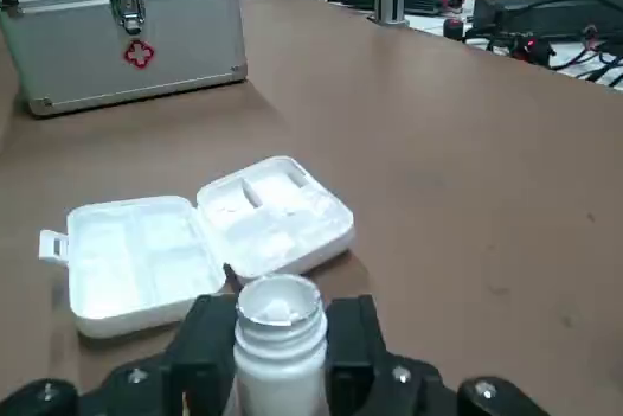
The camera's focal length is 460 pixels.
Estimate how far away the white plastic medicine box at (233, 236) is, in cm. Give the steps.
True size ≈ 15.2 cm
Edges: (69, 278), (347, 208)
Size in the image = √((347 − 69)² + (278 − 208)²) = 287 px
Distance from the camera = focal length × true size ÷ size in the image = 460 × 15.2 ÷ 287 = 24.4 cm
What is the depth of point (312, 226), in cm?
26.6
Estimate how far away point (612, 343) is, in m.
0.211
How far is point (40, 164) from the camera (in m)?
0.408
